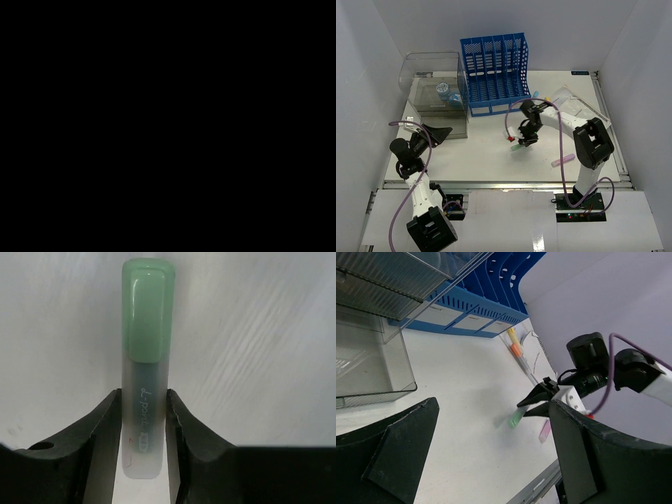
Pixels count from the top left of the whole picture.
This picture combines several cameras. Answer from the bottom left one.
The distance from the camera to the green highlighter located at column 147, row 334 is 12.3 centimetres.
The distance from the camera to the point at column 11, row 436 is 20.0 centimetres.
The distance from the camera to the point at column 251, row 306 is 16.4 centimetres.
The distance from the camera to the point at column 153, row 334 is 12.3 centimetres.
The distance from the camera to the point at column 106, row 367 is 17.8 centimetres.
